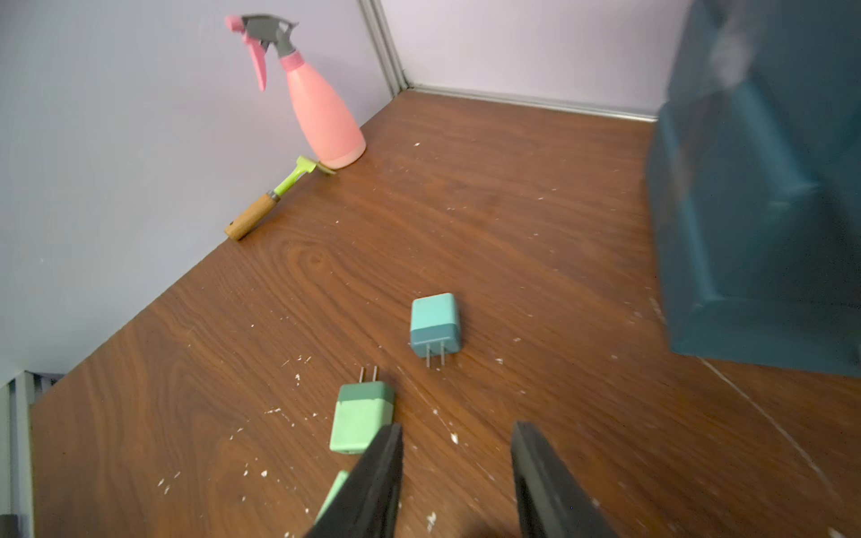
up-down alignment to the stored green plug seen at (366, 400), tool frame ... down: 10.3 centimeters
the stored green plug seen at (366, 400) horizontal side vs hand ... left
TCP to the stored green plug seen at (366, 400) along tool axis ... 10.5 centimeters
